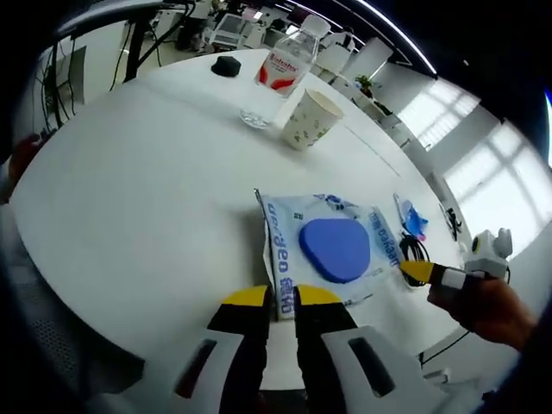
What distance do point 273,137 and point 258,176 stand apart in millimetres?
89

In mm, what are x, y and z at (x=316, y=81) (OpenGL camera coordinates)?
(158, 580, -700)

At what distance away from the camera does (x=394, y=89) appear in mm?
3759

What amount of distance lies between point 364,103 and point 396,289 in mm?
3592

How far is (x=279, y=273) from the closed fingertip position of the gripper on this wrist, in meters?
0.014

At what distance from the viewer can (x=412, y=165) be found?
1.005 meters

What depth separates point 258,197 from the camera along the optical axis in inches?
6.56

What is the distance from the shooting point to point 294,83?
18.7 cm

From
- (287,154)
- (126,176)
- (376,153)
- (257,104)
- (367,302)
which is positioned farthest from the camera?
(376,153)

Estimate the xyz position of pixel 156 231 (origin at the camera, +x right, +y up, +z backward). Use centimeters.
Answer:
(-9.7, -2.0, -11.6)

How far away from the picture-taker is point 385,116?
2769 millimetres

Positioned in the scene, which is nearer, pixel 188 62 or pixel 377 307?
pixel 377 307

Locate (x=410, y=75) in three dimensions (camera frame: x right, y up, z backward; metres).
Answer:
(3.704, 3.780, -3.261)

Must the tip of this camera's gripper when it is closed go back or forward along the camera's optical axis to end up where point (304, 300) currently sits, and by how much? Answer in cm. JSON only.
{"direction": "back", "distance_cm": 3.8}

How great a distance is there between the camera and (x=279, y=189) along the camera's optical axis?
0.205 m

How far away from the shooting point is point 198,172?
0.162m

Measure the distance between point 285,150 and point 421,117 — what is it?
14.794ft

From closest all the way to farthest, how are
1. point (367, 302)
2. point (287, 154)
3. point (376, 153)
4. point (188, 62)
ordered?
point (367, 302) → point (287, 154) → point (188, 62) → point (376, 153)

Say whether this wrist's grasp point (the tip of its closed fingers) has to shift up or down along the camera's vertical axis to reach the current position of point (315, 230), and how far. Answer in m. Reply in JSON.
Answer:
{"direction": "up", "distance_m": 0.025}

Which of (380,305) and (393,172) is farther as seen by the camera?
(393,172)

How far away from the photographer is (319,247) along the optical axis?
17.3cm

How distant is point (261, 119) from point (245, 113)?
0.025 metres

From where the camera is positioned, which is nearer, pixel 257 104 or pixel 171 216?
pixel 171 216

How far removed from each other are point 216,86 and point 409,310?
0.519m

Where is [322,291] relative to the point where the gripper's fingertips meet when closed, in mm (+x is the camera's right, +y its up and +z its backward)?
(25, 2, 29)

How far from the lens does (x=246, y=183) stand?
0.185 meters

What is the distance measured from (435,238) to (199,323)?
0.785m
